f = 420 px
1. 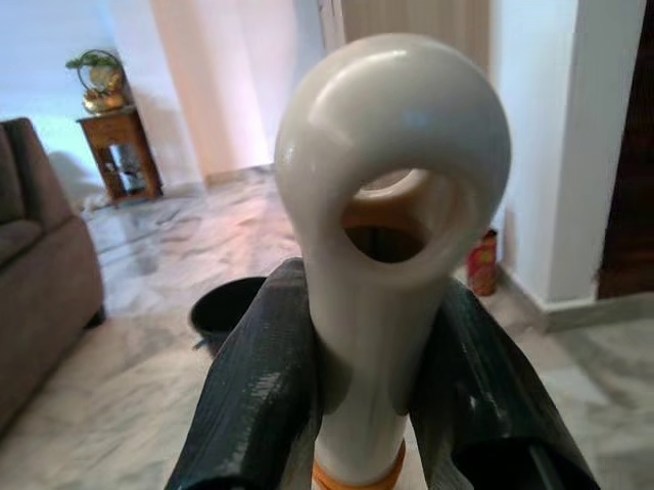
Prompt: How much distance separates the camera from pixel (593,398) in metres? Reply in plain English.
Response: 0.939 metres.

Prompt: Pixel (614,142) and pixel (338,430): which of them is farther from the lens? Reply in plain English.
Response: Pixel (614,142) is more distant.

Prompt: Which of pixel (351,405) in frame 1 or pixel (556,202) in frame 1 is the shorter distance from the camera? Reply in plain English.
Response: Pixel (351,405) in frame 1, it seems.

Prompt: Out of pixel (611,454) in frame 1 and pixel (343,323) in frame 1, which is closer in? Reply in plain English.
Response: The nearer one is pixel (343,323) in frame 1.

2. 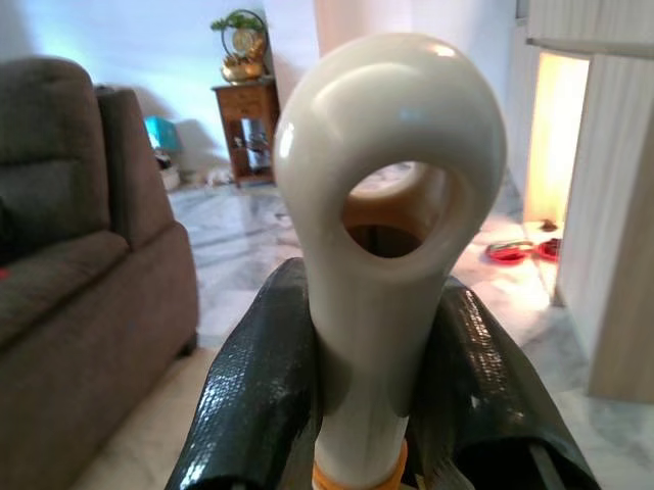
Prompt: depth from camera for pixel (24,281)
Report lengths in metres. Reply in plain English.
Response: Looks like 0.811 metres.

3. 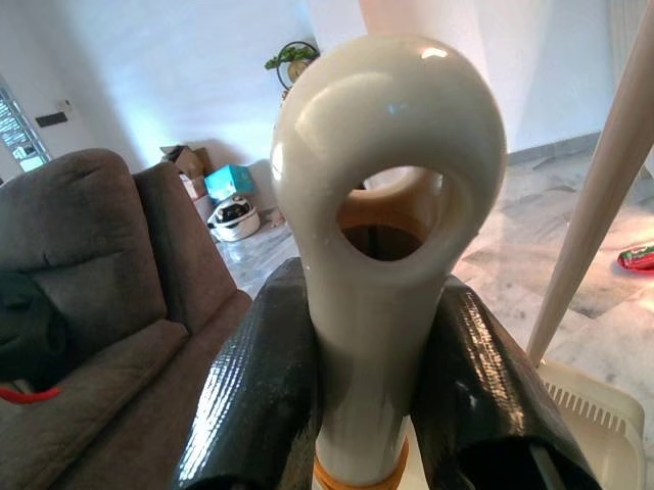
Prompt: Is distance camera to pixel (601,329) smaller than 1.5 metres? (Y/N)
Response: Y

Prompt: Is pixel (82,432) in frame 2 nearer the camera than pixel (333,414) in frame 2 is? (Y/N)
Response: N

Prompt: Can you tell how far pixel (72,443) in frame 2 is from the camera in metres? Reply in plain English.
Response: Close to 0.868 metres.

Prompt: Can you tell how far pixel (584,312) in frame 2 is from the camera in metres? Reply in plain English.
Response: That's 1.034 metres.

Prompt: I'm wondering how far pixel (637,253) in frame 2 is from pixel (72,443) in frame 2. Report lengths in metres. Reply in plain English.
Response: About 1.231 metres.

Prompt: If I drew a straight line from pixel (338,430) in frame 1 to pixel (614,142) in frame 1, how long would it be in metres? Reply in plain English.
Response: It comes to 1.092 metres.

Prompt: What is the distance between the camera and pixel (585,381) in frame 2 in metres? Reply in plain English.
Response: 1.013 metres.

